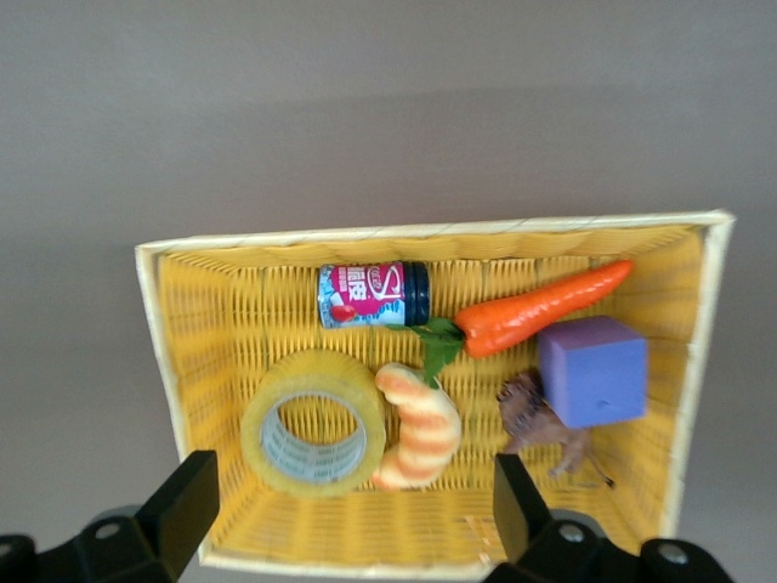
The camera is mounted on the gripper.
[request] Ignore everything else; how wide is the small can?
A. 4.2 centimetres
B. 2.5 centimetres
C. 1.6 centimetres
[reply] A
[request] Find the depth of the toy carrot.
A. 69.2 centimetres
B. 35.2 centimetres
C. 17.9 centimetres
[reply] B
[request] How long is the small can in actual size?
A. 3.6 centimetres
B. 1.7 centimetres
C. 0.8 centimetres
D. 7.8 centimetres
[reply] D
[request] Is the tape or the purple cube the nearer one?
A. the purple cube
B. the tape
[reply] A
